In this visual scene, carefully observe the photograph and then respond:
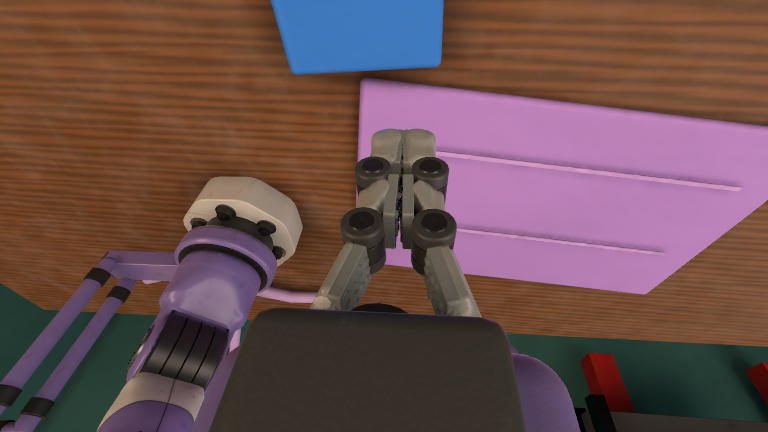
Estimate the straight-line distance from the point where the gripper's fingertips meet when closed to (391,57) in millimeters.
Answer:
187

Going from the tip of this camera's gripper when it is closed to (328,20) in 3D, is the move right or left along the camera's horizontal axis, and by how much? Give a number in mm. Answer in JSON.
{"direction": "left", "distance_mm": 51}

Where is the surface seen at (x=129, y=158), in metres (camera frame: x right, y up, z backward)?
(-0.329, 0.074, -0.426)

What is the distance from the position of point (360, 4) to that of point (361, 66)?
1.83 inches

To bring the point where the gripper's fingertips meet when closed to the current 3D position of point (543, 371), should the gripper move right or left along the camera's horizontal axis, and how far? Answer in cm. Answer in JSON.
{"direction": "right", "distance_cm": 1.9}

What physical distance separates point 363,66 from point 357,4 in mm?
46

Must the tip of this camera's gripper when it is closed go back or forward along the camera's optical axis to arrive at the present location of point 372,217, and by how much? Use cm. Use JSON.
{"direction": "back", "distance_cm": 3.3}

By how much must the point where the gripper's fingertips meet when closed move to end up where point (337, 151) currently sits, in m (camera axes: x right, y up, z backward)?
(-0.063, 0.057, -0.263)

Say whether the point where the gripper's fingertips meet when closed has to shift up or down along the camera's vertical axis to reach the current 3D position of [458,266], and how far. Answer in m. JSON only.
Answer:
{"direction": "down", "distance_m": 0.033}

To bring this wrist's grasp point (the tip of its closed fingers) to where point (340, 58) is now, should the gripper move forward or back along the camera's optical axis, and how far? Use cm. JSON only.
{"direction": "forward", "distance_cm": 15.2}

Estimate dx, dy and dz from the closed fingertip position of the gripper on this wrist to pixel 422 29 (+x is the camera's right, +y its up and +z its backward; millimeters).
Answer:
(23, 127, -131)

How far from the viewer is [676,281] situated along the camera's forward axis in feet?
1.713

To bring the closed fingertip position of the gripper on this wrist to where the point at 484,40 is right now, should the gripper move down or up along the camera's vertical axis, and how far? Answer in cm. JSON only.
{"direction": "up", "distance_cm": 13.6}

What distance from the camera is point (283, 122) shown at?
0.369 metres

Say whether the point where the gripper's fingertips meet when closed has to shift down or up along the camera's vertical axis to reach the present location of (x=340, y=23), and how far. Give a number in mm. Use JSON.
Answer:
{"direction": "up", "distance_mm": 133}

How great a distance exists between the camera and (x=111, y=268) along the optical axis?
0.439m

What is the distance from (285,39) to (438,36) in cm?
12.6

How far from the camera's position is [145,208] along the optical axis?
0.495 meters

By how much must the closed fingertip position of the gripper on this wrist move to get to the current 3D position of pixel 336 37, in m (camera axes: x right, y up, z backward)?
(-0.046, 0.126, -0.140)

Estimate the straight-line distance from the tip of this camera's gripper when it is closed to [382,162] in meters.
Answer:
0.016
